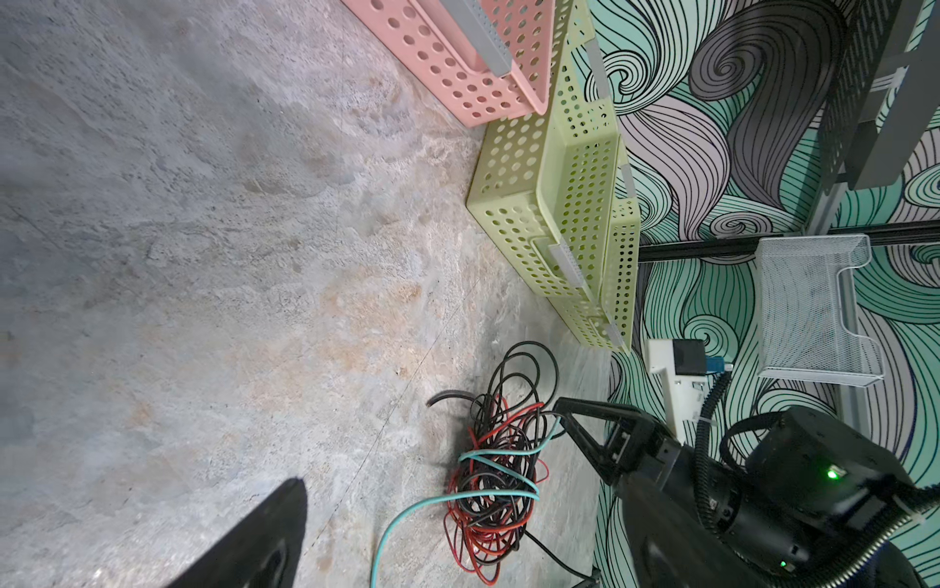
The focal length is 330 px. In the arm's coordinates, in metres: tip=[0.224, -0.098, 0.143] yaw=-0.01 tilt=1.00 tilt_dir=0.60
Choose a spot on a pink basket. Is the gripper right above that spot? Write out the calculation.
Pink basket: pixel (416, 27)
Spot straight below the gripper: (254, 410)
Offset right in the image: about 0.083 m
Offset up in the image: about 0.235 m
Image right, in the arm's axes = (cos(yaw), sin(yaw)) = (cos(-0.01), sin(-0.01)) = (1.000, -0.010)
Image up, in the arm's axes = (-sin(yaw), cos(yaw)) = (0.010, 1.000)
Move = offset right * image right + offset up * image up = 0.083 * (1.000, -0.010) + 0.235 * (0.010, 1.000) = (0.085, 0.234) m
Goal = tip + move = (0.224, -0.098) + (0.085, 0.234) = (0.309, 0.136) m
Distance to move = sqrt(0.085^2 + 0.234^2) = 0.249 m
Lined up (within 0.02 m)? 0.249 >= 0.02, so no
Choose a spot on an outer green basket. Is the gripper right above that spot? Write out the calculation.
Outer green basket: pixel (540, 199)
Spot straight below the gripper: (254, 410)
Offset right in the image: about 0.186 m
Offset up in the image: about 0.140 m
Image right, in the arm's axes = (cos(yaw), sin(yaw)) = (cos(-0.01), sin(-0.01)) = (1.000, -0.010)
Image up, in the arm's axes = (-sin(yaw), cos(yaw)) = (0.010, 1.000)
Move = offset right * image right + offset up * image up = 0.186 * (1.000, -0.010) + 0.140 * (0.010, 1.000) = (0.187, 0.138) m
Goal = tip + move = (0.224, -0.098) + (0.187, 0.138) = (0.411, 0.040) m
Distance to move = sqrt(0.187^2 + 0.138^2) = 0.232 m
Lined up (within 0.02 m)? 0.232 >= 0.02, so no
